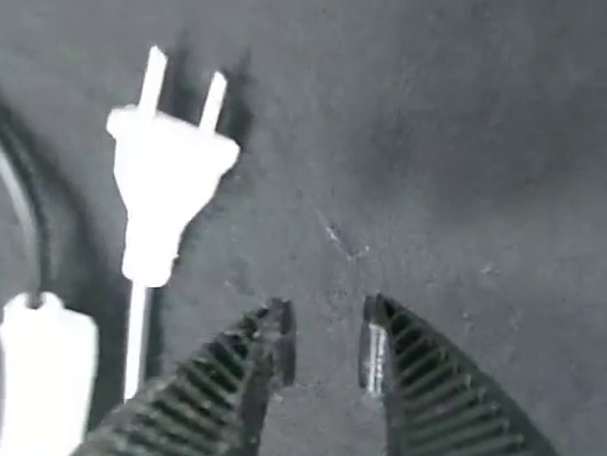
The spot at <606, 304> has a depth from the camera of 146 mm.
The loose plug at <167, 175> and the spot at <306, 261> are 38 mm apart.
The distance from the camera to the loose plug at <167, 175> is 135 mm.
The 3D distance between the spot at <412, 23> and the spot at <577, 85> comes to 36 mm.
